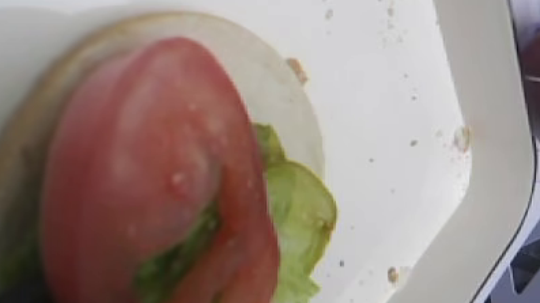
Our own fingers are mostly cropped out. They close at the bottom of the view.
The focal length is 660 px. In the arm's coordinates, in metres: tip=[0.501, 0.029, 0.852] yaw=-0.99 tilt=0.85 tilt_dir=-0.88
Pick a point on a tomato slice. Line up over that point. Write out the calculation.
Tomato slice: at (158, 260)
Spot straight below the gripper: (252, 262)
Offset right in the image: about -0.022 m
Offset up in the image: about 0.010 m
Image right, in the arm's axes = (cos(yaw), sin(yaw)) = (cos(-0.99), sin(-0.99)) = (0.549, -0.836)
Image up, in the arm's axes = (-sin(yaw), cos(yaw)) = (0.836, 0.549)
Move = offset right * image right + offset up * image up = -0.022 * (0.549, -0.836) + 0.010 * (0.836, 0.549) = (-0.004, 0.024) m
Goal = tip + move = (0.501, 0.029) + (-0.004, 0.024) = (0.497, 0.053) m
Distance to move = sqrt((-0.004)^2 + 0.024^2) = 0.024 m
Lined up before moving (within 0.02 m)? 0.024 >= 0.02, so no
